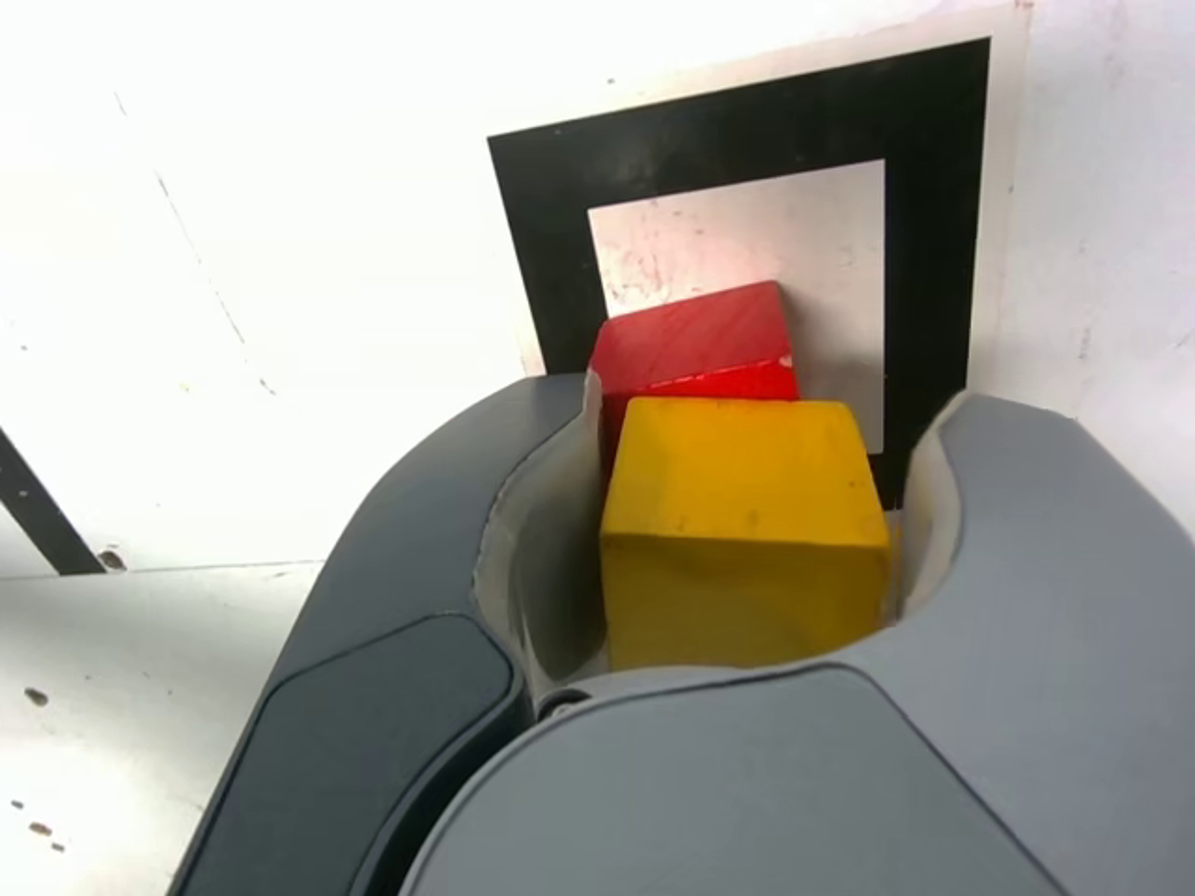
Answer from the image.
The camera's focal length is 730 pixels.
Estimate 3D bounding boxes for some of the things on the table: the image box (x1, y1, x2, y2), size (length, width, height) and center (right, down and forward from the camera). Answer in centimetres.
1. red cube: [590, 282, 799, 469]; [3.8, 1.2, 3.9]; [1.9, -2.0, 15.0] cm

